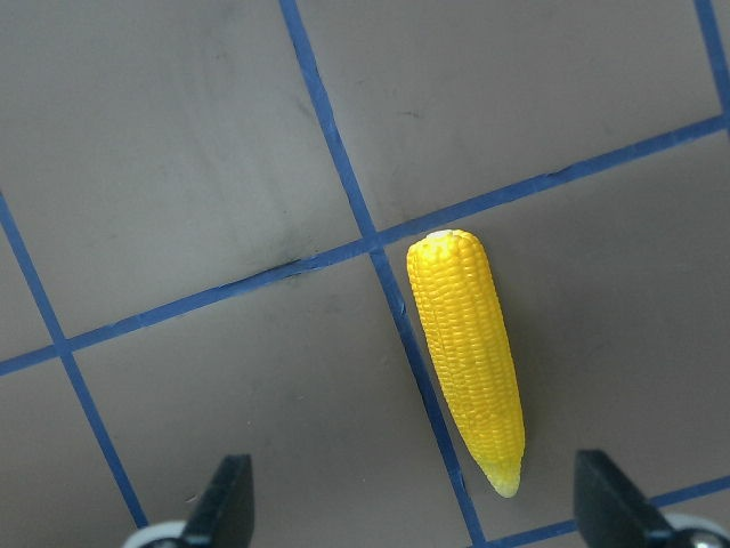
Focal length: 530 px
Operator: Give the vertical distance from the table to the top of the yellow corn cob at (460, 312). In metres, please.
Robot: 0.046
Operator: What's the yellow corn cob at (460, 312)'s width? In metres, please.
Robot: 0.047
